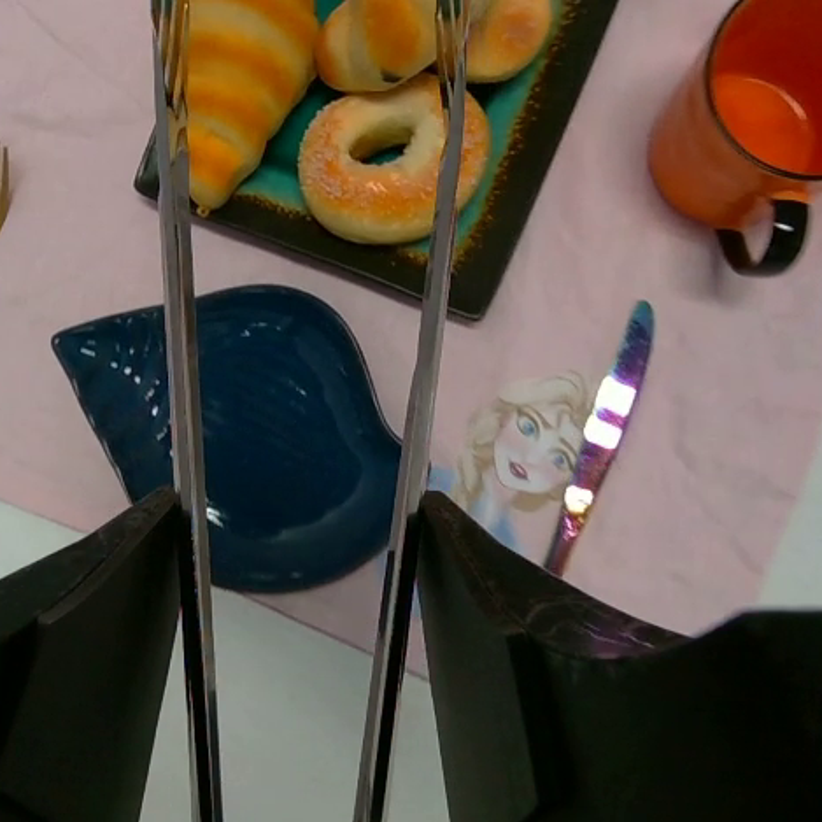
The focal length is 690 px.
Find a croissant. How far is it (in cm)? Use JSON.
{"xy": [251, 60], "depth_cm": 33.6}
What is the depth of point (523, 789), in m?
0.069
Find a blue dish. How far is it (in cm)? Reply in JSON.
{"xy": [300, 446], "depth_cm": 37.7}
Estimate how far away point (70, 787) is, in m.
0.085
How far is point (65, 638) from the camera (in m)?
0.083
